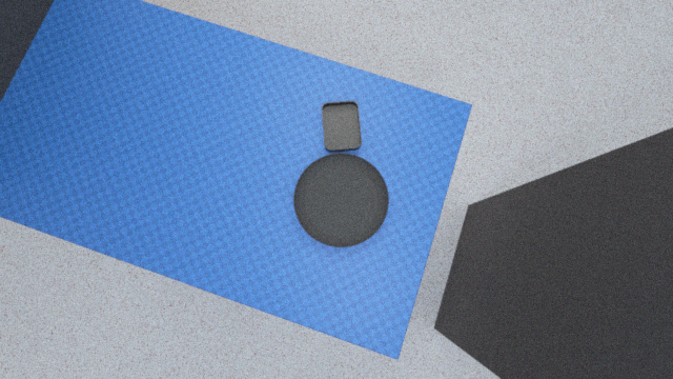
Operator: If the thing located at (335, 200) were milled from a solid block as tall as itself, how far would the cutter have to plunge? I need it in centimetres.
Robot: 1.3
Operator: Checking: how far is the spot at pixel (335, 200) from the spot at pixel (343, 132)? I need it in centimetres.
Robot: 14.3
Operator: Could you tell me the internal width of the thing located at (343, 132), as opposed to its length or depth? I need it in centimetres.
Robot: 7.1
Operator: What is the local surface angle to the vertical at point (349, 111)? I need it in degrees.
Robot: 89
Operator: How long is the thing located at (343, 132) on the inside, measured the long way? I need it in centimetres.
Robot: 9.7
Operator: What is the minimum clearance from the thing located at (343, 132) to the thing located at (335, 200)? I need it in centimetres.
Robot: 0.7
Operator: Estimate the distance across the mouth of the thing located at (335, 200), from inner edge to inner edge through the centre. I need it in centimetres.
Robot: 18.3
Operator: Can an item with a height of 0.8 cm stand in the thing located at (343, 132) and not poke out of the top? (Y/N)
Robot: Y.
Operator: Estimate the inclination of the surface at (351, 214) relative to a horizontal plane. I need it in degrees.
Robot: 0
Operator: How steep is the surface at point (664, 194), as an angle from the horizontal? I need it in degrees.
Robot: 90
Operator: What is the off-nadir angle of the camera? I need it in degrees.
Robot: 10
